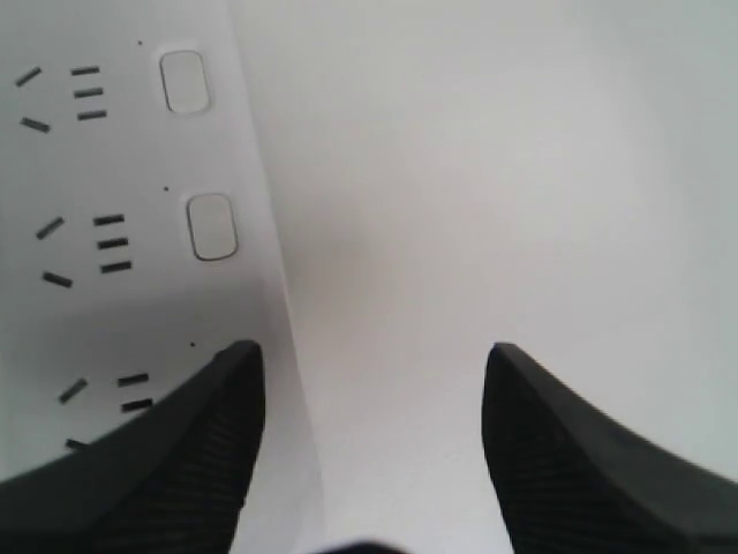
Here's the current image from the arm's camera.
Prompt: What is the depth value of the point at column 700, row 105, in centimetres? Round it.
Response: 21 cm

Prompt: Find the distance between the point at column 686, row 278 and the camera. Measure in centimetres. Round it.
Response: 20 cm

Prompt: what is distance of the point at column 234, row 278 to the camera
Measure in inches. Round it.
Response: 6 in

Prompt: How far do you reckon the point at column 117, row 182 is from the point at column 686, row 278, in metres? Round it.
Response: 0.19 m

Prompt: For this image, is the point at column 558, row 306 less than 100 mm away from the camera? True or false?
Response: false

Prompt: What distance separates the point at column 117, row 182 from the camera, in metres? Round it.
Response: 0.15 m

